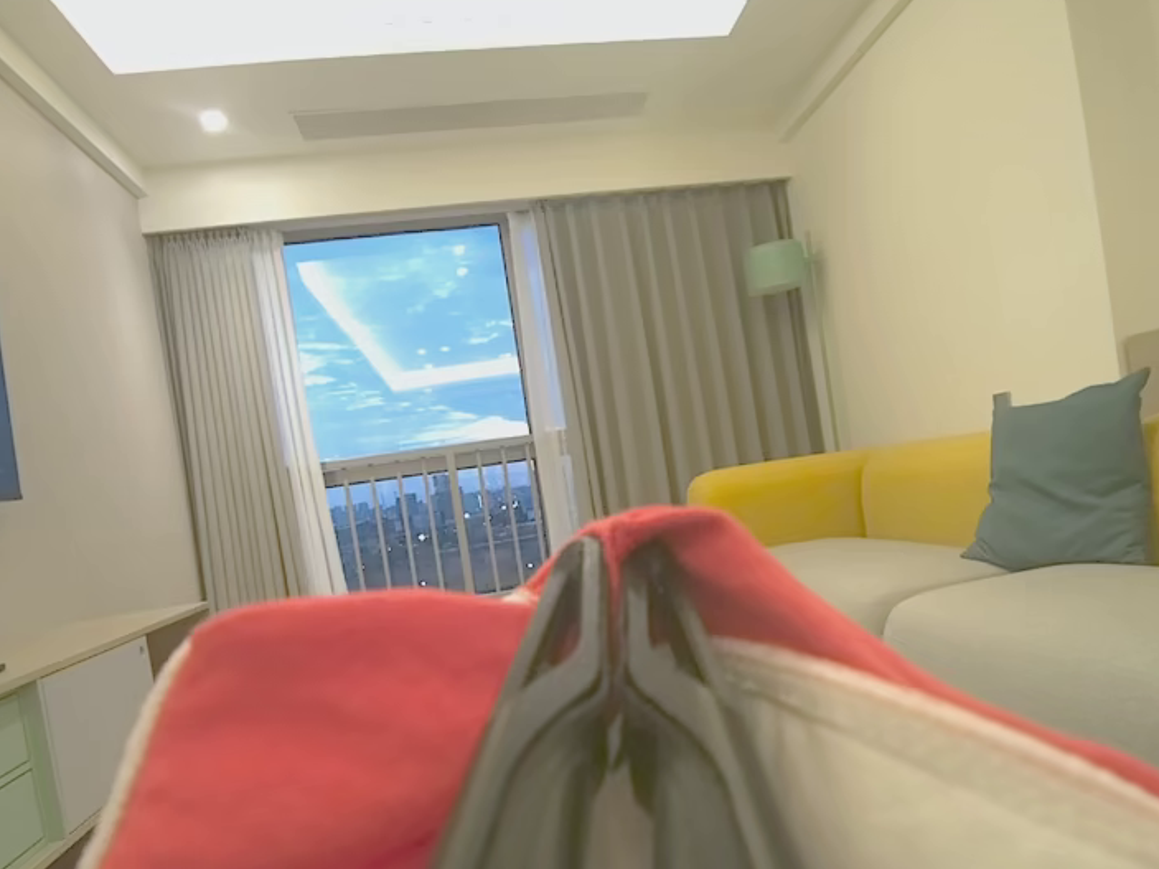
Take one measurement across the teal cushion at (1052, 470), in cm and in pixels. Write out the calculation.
Real size ≈ 35.3 cm
Edge pixels: (992, 472), (1148, 469)
Size in pixels = √((1148 - 992)² + (472 - 469)²) = 156 px
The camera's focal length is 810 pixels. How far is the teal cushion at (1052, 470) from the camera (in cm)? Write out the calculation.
Distance from the camera = focal length · real size / size in pixels = 810 · 35.3 / 156 = 183.3 cm
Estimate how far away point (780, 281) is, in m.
3.780
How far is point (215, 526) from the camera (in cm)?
339.3
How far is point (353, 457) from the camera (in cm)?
374.9
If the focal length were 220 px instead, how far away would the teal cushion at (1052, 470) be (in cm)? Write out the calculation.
Distance from the camera = focal length · real size / size in pixels = 220 · 35.3 / 156 = 49.8 cm
